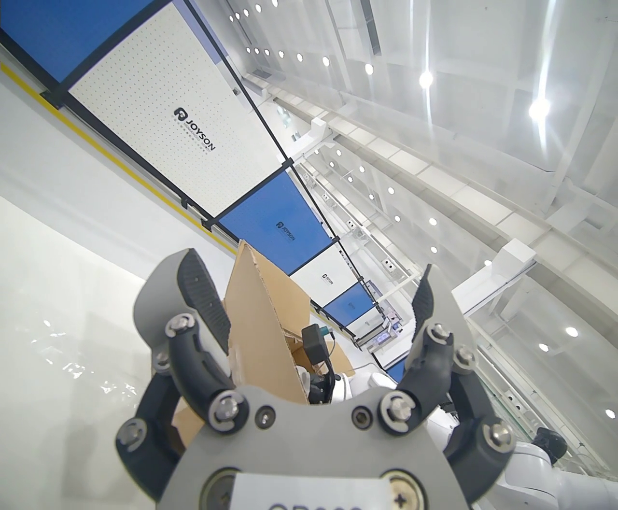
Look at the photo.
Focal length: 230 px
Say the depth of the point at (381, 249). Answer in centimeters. 814 centimeters
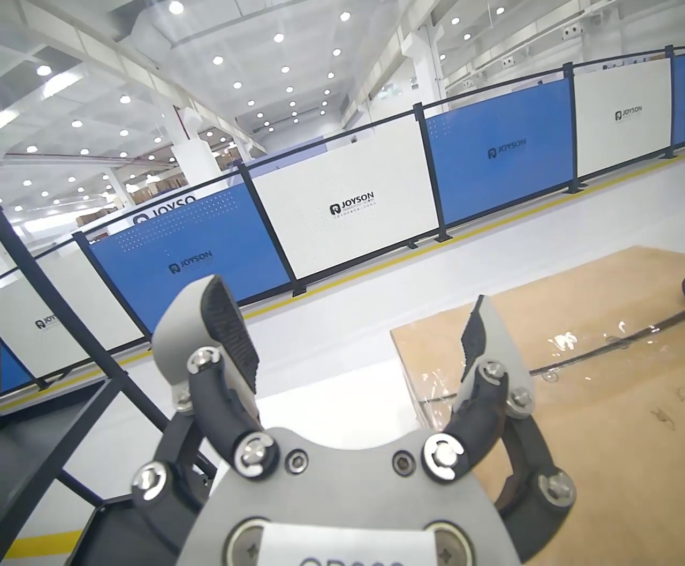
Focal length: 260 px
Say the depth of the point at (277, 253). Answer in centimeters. 225 centimeters
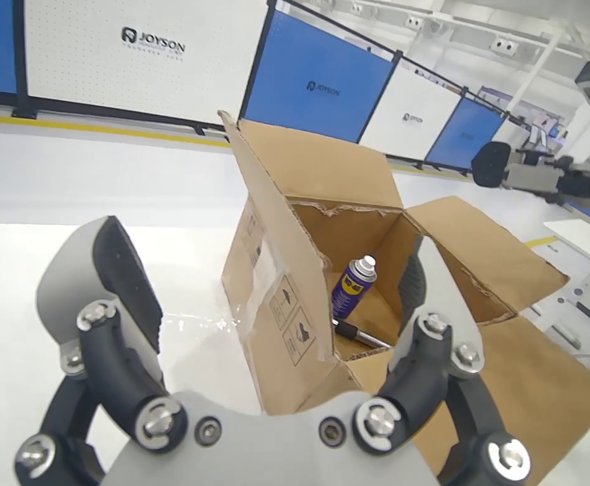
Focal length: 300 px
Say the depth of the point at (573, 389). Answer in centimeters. 29 centimeters
